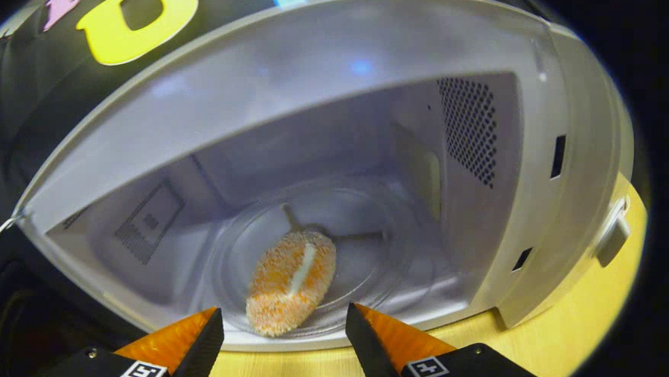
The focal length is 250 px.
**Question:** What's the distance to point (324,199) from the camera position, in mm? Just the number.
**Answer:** 292

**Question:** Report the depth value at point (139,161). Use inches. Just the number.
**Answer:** 2.4

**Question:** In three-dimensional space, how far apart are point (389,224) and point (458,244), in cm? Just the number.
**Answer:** 8.3

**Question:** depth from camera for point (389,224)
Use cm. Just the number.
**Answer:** 23.7

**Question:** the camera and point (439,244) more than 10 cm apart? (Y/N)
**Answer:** Y

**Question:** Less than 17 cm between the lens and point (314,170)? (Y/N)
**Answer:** N

